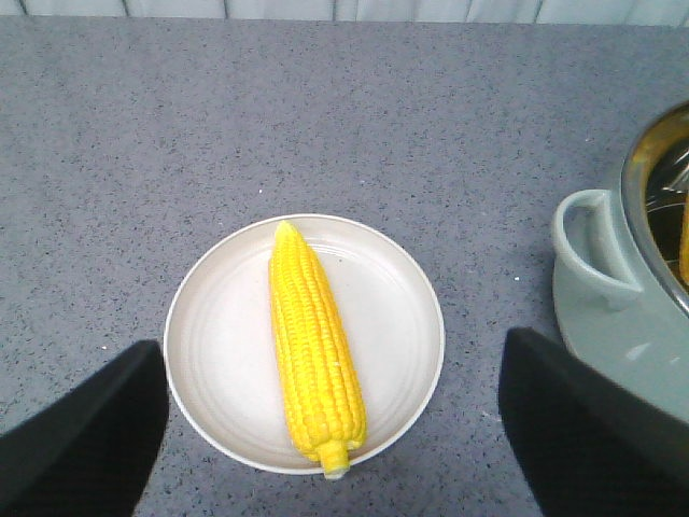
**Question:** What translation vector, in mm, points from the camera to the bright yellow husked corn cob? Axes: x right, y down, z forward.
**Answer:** (-7, 95, 326)

